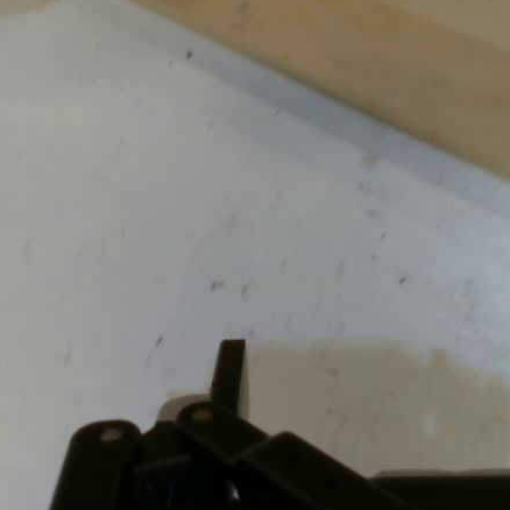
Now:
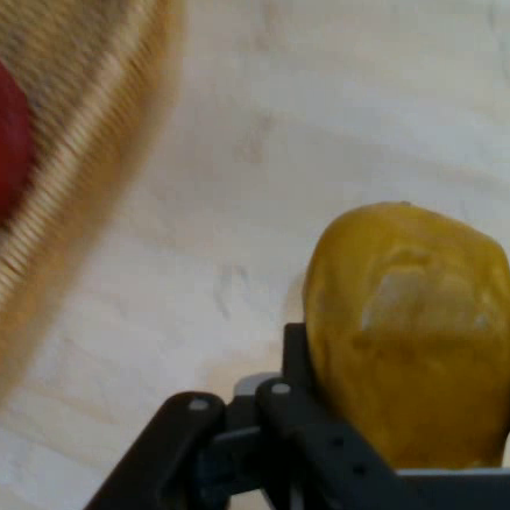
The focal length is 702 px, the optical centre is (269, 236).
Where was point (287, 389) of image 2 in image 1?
on the gripper
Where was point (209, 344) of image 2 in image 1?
out of view
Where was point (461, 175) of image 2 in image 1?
out of view
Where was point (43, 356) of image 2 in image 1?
out of view
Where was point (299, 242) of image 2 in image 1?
out of view
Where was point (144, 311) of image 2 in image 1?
out of view
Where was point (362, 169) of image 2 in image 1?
out of view
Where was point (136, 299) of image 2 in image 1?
out of view
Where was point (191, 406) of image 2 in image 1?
on the gripper
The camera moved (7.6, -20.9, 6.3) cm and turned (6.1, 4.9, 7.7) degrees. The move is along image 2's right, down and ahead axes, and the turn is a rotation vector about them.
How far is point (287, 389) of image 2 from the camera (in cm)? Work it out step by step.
In image 1: it moves with the camera, so can't triangulate
Estimated depth: about 13.7 cm
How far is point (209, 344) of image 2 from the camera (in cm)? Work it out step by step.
In image 1: out of view, so can't triangulate
Estimated depth: about 31.7 cm
